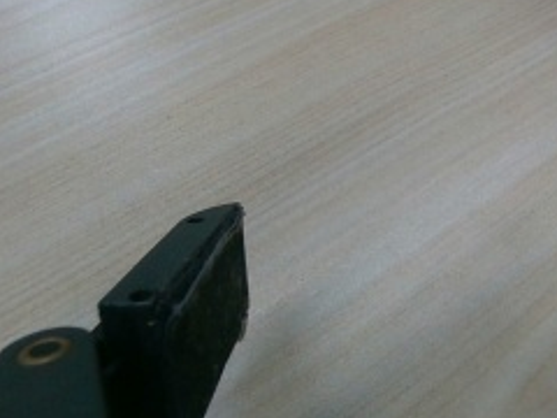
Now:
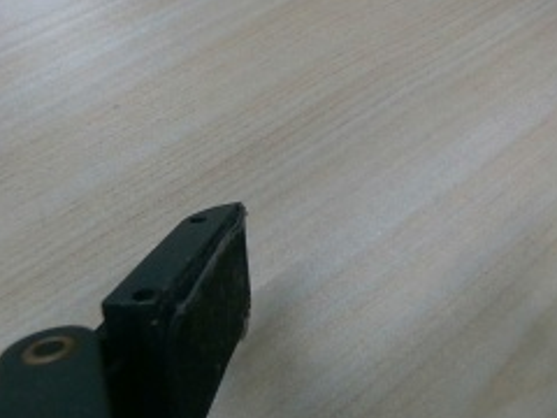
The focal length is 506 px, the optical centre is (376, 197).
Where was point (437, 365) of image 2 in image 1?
[471, 371]
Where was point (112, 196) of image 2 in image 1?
[166, 200]
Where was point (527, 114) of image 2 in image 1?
out of view
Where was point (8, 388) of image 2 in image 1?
on the gripper
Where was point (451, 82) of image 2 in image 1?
[485, 104]
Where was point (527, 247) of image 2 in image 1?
out of view
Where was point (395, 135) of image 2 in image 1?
[432, 153]
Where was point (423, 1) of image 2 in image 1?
[459, 26]
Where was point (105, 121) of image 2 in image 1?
[160, 130]
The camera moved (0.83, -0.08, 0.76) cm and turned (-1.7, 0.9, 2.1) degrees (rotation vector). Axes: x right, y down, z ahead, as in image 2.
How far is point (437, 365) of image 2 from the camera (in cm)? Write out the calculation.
Same point in image 1: (471, 371)
Lens distortion: small
With the camera's turn undone = (471, 371) rotated by (1.7, -0.9, -2.1) degrees = (468, 351)
Parallax in x = 468 - 437 = 31 px
Pixels from centre = 468 - 376 = 92 px
Depth = (focal length * move right - pixels from centre * move ahead) / parallax = (506 * 0.83 - 92 * 0.76) / 31 = (419.98 - 69.92) / 31 = 350.06 / 31 = 11.3 cm
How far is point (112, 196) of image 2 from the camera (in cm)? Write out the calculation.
Same point in image 1: (166, 200)
Lens distortion: small
With the camera's turn undone = (166, 200) rotated by (1.7, -0.9, -2.1) degrees = (157, 193)
Parallax in x = 157 - 112 = 45 px
Pixels from centre = 157 - 376 = -219 px
Depth = (focal length * move right - pixels from centre * move ahead) / parallax = (506 * 0.83 - (-219) * 0.76) / 45 = (419.98 - (-166.44)) / 45 = 586.42 / 45 = 13.0 cm
